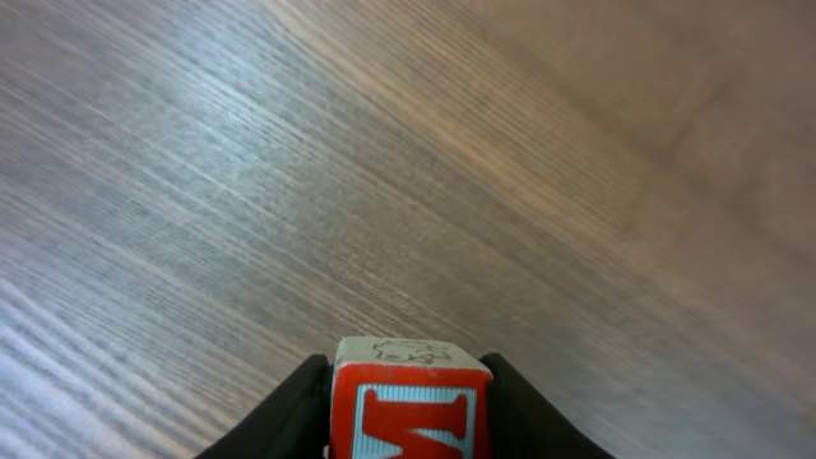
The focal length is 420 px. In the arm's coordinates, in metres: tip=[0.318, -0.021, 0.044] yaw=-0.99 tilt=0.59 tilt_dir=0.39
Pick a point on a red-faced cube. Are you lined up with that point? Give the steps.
Red-faced cube: at (409, 413)
Where the gripper would land: (405, 376)
Offset right in the picture ≈ -0.001 m
Offset up in the picture ≈ -0.002 m
Picture right, in the arm's axes = (cos(yaw), sin(yaw)) = (cos(-0.99), sin(-0.99)) = (0.549, -0.836)
Picture up, in the arm's axes = (-sin(yaw), cos(yaw)) = (0.836, 0.549)
Move = offset right × picture right + offset up × picture up = -0.001 × (0.549, -0.836) + (-0.002) × (0.836, 0.549) = (-0.002, 0.000) m
New position = tip + move = (0.318, -0.021) + (-0.002, 0.000) = (0.316, -0.021) m
Distance to move = √((-0.002)² + 0.000²) = 0.002 m
Lined up (within 0.02 m)? 0.002 < 0.02, so yes
